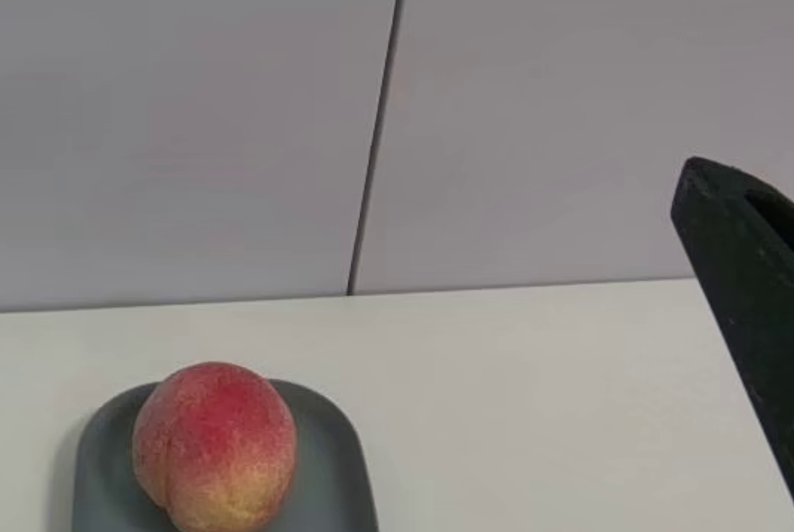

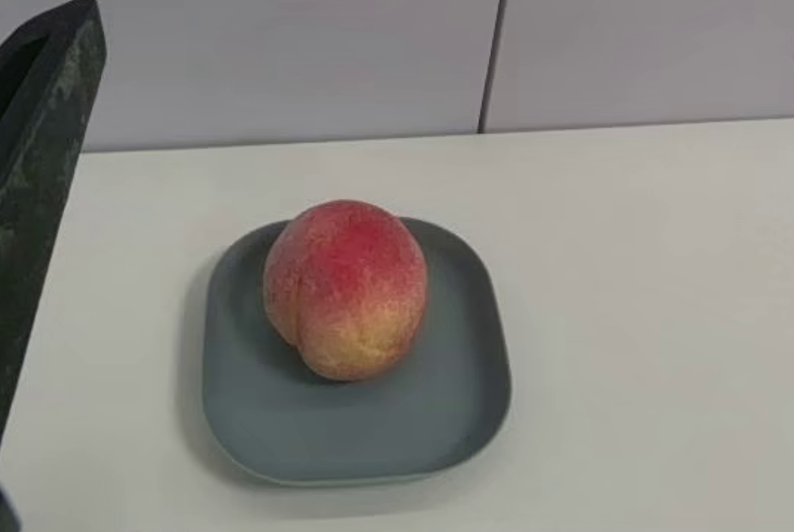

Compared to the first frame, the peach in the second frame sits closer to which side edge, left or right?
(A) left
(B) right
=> B
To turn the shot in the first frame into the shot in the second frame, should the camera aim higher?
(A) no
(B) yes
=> A
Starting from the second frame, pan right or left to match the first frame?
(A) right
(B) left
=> A
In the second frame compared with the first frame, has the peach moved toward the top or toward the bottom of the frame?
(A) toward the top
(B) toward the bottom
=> A
